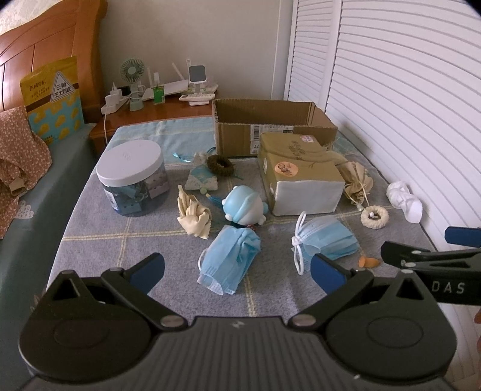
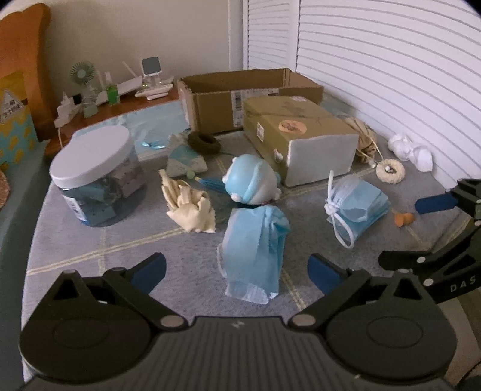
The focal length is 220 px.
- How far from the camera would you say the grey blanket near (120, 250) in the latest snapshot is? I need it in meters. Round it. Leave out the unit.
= 0.18
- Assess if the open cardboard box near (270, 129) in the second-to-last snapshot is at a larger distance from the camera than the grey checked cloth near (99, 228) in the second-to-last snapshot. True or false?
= true
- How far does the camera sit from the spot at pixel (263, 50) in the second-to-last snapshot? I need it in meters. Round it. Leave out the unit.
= 0.87
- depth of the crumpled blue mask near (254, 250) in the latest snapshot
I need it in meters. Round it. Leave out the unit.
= 0.14
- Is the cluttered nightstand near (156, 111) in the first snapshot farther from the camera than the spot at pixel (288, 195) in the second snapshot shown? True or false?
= true
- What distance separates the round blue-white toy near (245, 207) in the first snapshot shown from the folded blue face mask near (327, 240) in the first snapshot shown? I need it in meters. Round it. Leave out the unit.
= 0.10
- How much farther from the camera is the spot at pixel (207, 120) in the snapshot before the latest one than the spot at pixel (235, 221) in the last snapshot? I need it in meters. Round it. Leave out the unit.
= 0.34
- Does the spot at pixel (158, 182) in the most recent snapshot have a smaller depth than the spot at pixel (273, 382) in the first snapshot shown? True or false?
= false
